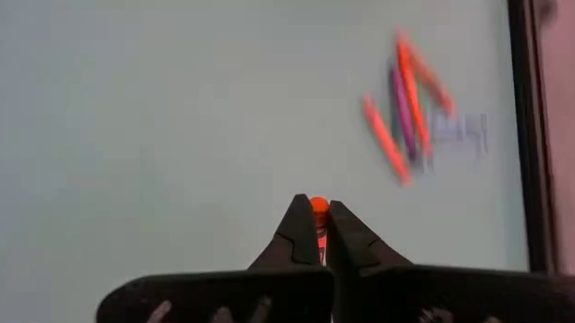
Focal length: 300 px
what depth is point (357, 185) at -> Around 10.1 inches.
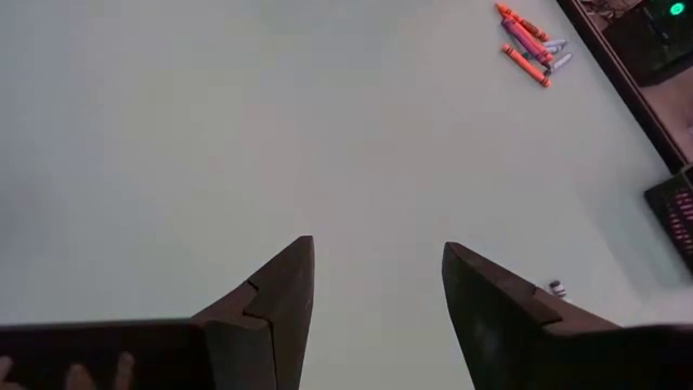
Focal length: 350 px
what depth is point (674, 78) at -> Around 81.0 inches.
